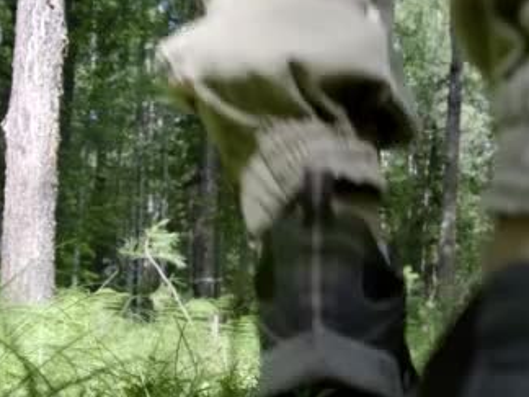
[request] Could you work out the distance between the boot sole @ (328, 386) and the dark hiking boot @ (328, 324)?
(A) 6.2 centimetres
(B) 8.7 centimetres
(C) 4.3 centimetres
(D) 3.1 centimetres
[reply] (C)
